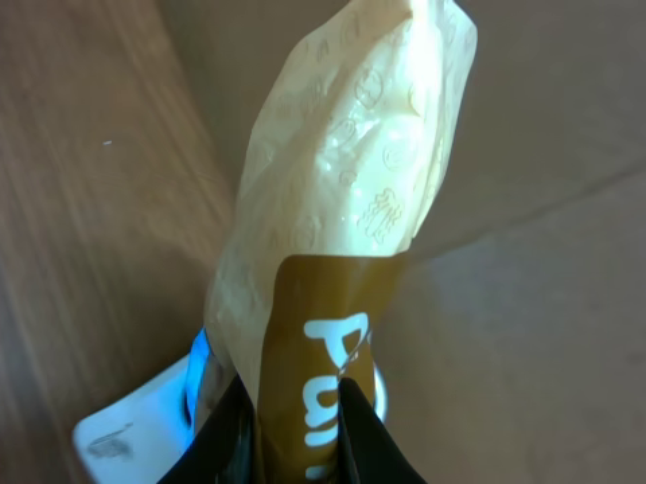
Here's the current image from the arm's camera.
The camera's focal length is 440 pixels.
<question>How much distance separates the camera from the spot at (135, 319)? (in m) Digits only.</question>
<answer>0.247</answer>
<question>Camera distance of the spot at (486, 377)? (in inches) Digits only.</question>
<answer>9.7</answer>
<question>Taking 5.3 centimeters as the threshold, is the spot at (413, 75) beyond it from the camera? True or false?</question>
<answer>True.</answer>
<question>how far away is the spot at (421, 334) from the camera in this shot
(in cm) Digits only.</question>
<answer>26.7</answer>
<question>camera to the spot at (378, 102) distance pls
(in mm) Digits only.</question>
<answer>70</answer>
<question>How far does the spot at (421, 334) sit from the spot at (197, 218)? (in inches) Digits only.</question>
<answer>6.7</answer>
